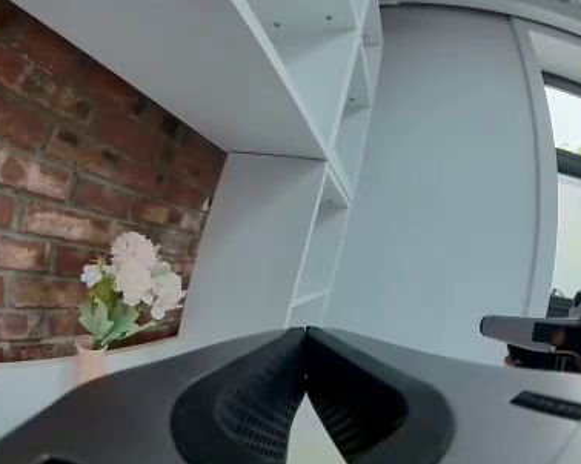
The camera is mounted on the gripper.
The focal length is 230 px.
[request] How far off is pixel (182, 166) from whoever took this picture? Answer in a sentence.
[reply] The distance between the lens and pixel (182, 166) is 0.482 m.
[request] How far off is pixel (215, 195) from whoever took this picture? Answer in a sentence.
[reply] Pixel (215, 195) is at a depth of 0.477 m.
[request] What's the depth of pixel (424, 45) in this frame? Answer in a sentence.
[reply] The depth of pixel (424, 45) is 0.904 m.
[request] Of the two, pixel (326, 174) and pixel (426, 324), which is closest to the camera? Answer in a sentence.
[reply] Pixel (326, 174) and pixel (426, 324) differ in depth, and the closer of them is pixel (326, 174).
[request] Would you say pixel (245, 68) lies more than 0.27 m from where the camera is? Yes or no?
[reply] no
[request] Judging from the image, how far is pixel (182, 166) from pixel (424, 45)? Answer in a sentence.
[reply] The straight-line distance between pixel (182, 166) and pixel (424, 45) is 1.362 m.
